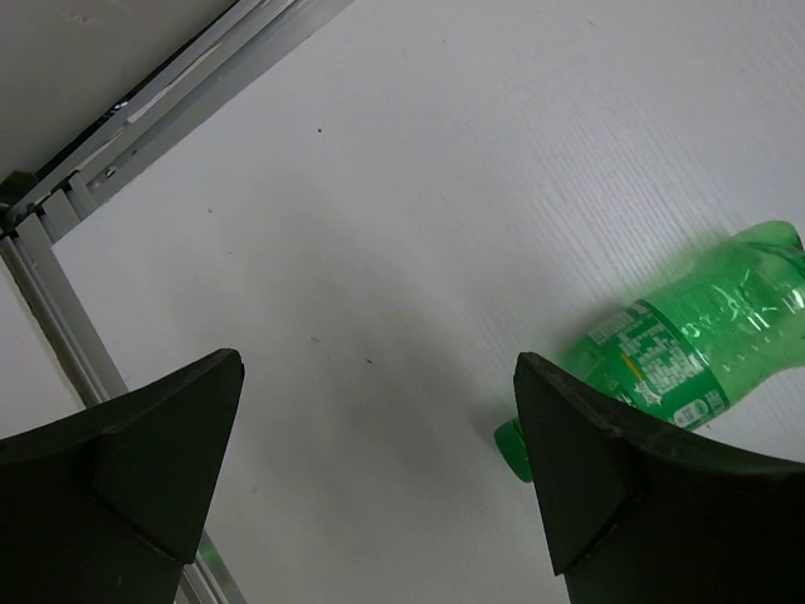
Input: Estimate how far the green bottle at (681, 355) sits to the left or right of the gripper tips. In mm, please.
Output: 124 mm to the right
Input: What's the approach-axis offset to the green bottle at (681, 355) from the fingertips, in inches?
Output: 1.3 in
